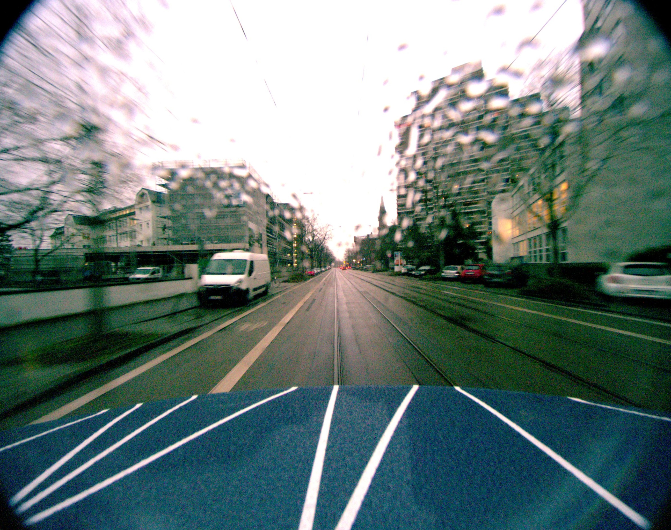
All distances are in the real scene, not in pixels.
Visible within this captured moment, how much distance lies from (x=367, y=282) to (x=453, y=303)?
12303 mm

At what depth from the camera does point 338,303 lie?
10.5 metres

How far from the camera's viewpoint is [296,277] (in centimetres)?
3007

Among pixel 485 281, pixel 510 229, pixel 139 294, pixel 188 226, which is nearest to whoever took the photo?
pixel 139 294

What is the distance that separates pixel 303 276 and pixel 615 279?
27.4 meters

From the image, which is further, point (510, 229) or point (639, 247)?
point (510, 229)

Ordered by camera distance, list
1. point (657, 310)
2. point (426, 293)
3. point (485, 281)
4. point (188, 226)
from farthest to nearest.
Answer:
point (188, 226) → point (485, 281) → point (426, 293) → point (657, 310)

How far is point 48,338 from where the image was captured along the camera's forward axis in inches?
235

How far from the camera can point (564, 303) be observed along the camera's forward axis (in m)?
8.84

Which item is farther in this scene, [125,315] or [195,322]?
[125,315]

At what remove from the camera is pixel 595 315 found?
7337 millimetres

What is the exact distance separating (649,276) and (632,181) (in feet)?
49.4

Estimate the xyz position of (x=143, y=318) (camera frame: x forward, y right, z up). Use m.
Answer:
(8.22, -6.76, -1.76)

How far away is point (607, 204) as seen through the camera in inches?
678

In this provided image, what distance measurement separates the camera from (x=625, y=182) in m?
16.8

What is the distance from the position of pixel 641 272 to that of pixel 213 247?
148 feet

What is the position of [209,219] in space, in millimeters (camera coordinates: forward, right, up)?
(45510, -24546, 9296)

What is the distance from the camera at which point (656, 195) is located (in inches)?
636

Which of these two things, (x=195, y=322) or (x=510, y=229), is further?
(x=510, y=229)

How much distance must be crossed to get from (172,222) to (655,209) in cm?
6103

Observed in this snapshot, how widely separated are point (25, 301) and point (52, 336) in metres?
1.81

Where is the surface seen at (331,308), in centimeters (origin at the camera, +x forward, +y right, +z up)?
(930, -22, -162)

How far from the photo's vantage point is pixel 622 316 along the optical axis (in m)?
6.97
